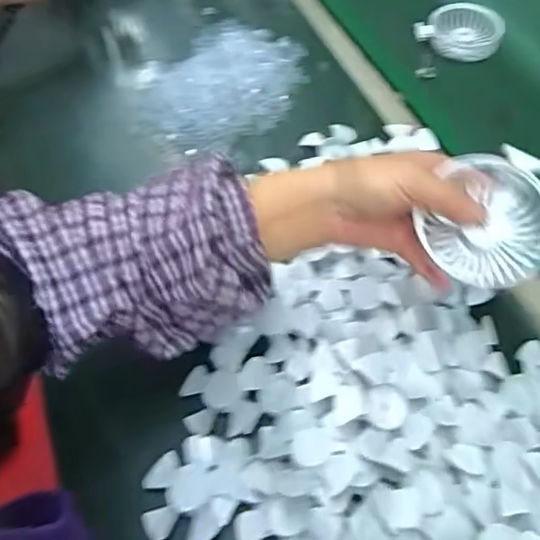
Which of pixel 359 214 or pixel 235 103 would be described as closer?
pixel 359 214

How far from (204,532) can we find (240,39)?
1.773ft

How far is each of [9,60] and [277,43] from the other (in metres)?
0.349

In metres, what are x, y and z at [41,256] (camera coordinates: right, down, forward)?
(-0.132, -0.012, 0.378)

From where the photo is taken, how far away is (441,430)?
17.09 inches

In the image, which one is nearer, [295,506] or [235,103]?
[295,506]

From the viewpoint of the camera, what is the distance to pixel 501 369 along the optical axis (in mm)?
463

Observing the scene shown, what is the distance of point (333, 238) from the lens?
0.408m

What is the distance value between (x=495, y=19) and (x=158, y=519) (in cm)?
65.7

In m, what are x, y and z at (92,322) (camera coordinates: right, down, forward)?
(-0.103, 0.028, 0.383)

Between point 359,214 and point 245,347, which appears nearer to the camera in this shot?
point 359,214

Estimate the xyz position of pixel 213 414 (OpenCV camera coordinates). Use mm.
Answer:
(-40, 109, 500)

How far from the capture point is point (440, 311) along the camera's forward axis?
0.485 m

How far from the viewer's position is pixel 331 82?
2.243 feet

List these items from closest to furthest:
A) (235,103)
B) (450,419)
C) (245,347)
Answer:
(450,419) → (245,347) → (235,103)

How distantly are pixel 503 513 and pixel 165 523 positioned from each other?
234 millimetres

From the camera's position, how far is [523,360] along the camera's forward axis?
478 mm

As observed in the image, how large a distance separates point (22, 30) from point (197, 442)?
63.7 cm

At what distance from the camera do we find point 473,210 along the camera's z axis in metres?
0.377

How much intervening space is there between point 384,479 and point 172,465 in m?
0.161

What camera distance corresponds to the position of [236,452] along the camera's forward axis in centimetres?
47.9

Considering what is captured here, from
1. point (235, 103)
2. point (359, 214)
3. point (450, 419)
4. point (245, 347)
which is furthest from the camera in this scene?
point (235, 103)

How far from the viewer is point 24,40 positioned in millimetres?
812
